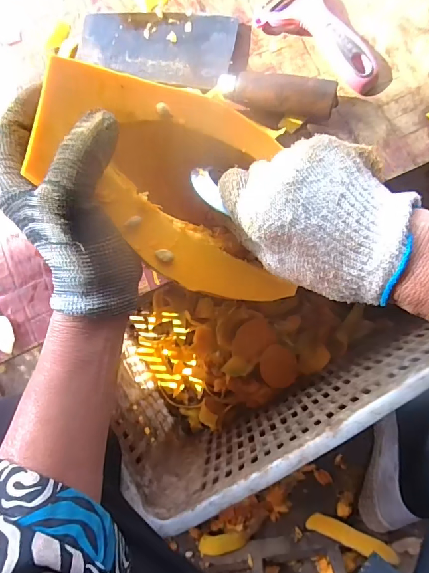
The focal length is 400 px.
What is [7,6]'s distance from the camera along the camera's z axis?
15.64 inches

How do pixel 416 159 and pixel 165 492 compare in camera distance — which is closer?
pixel 416 159

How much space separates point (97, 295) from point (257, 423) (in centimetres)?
40.4

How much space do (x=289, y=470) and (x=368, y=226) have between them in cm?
27.1

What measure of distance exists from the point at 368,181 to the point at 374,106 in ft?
0.590

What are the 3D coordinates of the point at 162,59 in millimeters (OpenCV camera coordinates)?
(-49, -213, 372)

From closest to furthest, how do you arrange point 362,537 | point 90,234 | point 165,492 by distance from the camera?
point 90,234 → point 165,492 → point 362,537

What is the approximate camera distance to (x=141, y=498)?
0.403 meters

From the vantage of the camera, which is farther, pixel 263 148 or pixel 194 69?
pixel 194 69

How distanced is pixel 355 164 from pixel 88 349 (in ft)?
0.621

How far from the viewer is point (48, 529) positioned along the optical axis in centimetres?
20.8

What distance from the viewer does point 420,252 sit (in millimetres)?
215

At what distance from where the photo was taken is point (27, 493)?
211mm

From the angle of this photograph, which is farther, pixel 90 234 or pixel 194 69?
pixel 194 69

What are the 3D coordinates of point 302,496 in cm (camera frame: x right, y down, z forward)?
(14.4, 34.5, 65.0)

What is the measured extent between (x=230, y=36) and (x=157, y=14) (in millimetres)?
78

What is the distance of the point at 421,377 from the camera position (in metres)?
0.391

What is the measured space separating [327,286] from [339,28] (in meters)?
0.258

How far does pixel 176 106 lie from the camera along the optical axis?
25.4cm

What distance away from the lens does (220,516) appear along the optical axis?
2.183 ft

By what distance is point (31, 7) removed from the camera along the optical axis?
1.294 ft

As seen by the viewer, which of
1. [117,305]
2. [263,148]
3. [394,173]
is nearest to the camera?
[117,305]

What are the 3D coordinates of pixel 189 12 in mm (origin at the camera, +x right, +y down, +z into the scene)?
(-24, -261, 378)
